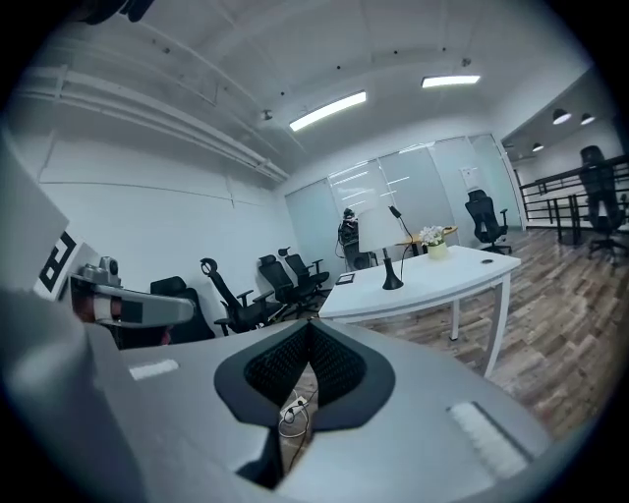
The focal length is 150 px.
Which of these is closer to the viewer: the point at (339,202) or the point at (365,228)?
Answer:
The point at (365,228)
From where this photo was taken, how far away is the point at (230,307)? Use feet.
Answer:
~4.2 feet
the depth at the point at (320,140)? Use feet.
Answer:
~9.3 feet
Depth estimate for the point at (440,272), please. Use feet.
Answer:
~1.8 feet
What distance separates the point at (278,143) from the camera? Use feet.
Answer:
~9.5 feet
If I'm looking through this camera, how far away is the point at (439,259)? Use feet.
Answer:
~2.3 feet
